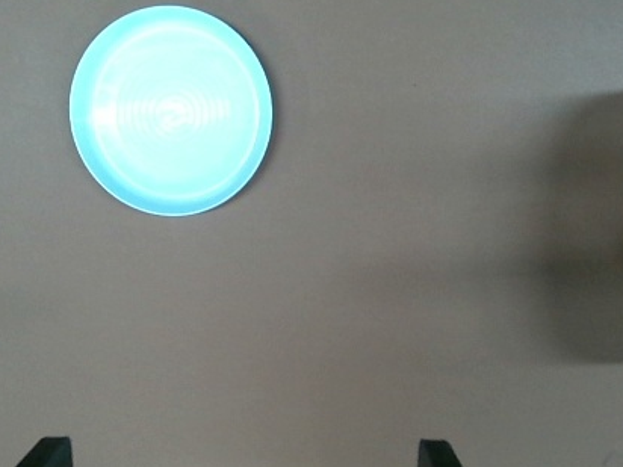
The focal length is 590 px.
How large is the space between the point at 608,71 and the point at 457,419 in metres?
0.36

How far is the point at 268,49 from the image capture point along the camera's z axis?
53.2 cm

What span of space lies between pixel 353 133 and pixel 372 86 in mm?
45

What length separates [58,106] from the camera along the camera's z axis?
0.54m

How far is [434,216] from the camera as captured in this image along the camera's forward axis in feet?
1.83

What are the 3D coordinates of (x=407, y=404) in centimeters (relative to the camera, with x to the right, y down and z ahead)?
(9.6, 17.2, 59.0)

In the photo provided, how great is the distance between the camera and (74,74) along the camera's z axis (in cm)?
53.6

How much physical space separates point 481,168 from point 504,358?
189 millimetres

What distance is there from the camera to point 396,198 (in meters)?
0.56

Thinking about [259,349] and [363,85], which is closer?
[363,85]

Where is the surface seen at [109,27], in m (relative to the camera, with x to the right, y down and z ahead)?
(-0.178, -0.182, 0.513)

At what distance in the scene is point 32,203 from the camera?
0.56 metres

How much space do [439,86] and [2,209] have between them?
43.1 centimetres

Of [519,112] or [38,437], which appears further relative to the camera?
[38,437]

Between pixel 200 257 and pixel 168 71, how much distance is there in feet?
0.57

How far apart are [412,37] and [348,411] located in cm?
36.5

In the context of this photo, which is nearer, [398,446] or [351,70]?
[351,70]

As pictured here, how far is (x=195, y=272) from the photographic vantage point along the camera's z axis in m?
0.57

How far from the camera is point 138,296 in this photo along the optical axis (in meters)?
0.57

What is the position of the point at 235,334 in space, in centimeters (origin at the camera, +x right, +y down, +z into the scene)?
(-7.6, 10.1, 57.8)

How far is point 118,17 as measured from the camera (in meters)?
0.53
